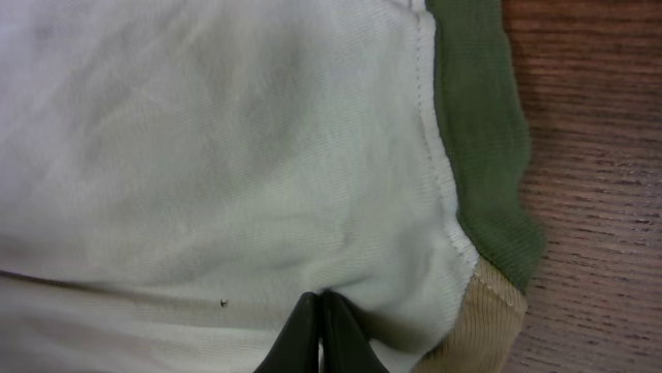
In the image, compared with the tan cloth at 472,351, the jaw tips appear higher.
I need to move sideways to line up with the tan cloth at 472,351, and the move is 4.0 centimeters to the right.
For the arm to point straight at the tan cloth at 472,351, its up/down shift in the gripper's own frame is 0.8 centimeters down.
